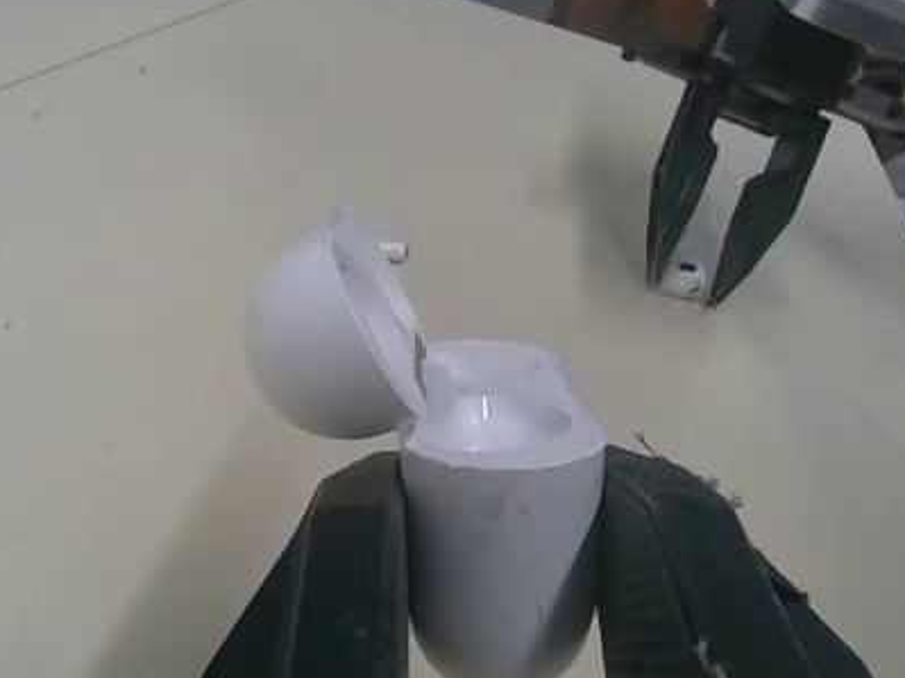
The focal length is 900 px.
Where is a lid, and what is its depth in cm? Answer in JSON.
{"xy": [332, 339], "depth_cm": 8.6}
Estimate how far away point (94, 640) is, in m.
0.166
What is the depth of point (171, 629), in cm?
17.1
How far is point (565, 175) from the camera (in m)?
0.398
